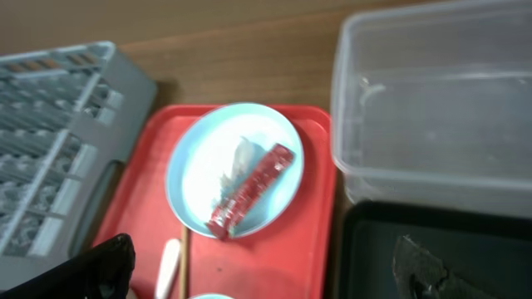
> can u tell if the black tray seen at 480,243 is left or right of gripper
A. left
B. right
B
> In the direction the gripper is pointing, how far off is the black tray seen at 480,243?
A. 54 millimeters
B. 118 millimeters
B
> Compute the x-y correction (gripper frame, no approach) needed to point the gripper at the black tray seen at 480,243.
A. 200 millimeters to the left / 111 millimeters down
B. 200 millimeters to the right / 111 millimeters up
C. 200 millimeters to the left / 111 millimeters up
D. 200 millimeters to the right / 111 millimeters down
D
